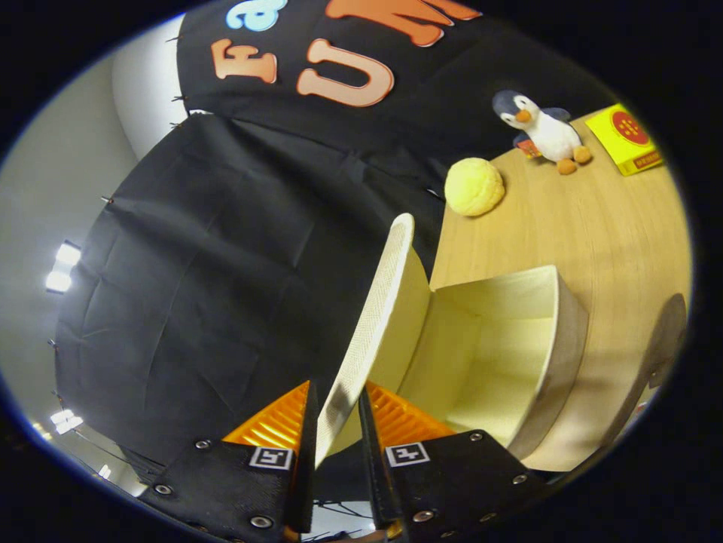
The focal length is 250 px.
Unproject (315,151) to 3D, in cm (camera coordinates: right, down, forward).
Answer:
(-18.8, -60.8, 96.2)

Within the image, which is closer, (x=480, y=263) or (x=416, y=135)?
(x=480, y=263)

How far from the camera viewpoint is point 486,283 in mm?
301

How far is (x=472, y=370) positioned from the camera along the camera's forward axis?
393mm

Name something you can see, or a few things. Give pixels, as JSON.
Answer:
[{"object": "wooden table", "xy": [596, 226]}, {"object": "storage box lid", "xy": [374, 317]}]

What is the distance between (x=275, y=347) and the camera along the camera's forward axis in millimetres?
790

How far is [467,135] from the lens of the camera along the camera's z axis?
0.671m

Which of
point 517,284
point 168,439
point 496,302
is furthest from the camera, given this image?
point 168,439

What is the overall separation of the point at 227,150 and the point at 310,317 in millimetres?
929

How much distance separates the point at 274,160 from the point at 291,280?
0.614 meters

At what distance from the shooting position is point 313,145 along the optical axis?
960 millimetres

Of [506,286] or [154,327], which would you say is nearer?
[506,286]

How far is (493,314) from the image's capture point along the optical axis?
1.269 feet

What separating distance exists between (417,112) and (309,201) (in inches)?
23.04

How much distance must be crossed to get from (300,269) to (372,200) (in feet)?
1.522

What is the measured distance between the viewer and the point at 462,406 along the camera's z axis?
36.1 cm

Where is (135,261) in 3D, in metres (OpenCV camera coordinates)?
(-0.835, -0.057, 0.634)

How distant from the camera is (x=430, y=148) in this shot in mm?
818
